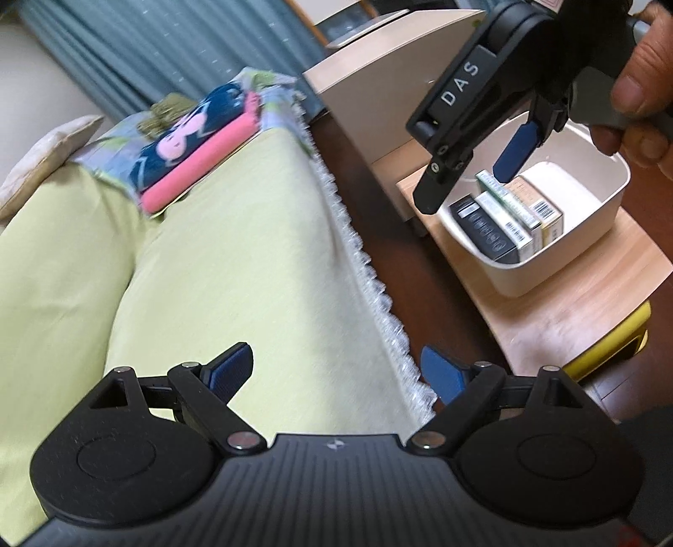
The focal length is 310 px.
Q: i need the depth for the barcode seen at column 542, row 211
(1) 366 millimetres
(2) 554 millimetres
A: 1
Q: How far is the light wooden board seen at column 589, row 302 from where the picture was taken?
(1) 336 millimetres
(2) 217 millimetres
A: 1
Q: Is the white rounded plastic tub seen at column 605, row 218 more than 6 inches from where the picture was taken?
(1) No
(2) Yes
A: 2
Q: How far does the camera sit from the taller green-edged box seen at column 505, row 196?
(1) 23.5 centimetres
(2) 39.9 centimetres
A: 2
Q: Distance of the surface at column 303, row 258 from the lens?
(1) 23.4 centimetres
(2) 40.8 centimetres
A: 2
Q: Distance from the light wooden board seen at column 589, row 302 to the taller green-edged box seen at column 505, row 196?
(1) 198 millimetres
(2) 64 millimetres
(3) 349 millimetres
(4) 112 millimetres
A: 1
